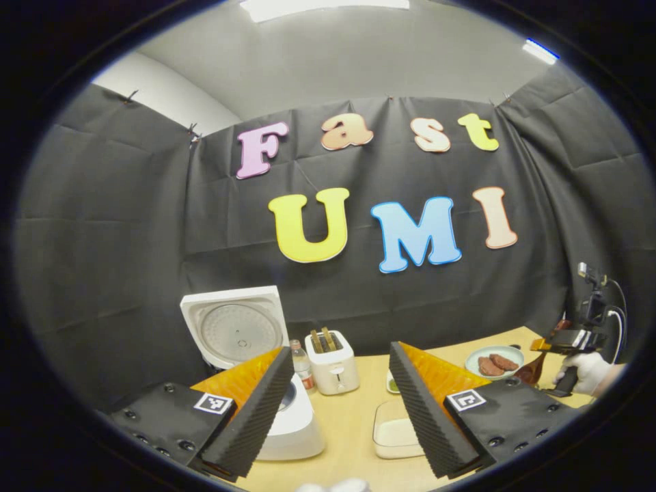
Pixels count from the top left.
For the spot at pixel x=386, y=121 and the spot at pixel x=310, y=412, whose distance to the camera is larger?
Of the spot at pixel x=386, y=121 and the spot at pixel x=310, y=412, the more distant from the viewpoint is the spot at pixel x=386, y=121.

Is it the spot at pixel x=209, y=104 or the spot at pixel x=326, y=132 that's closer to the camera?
Weighing the spot at pixel x=209, y=104 against the spot at pixel x=326, y=132 for camera distance, the nearer is the spot at pixel x=326, y=132.

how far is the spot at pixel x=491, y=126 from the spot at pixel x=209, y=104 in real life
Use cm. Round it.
Measured in 3D, the distance from the spot at pixel x=209, y=104 to the spot at pixel x=491, y=126 is 290 cm.

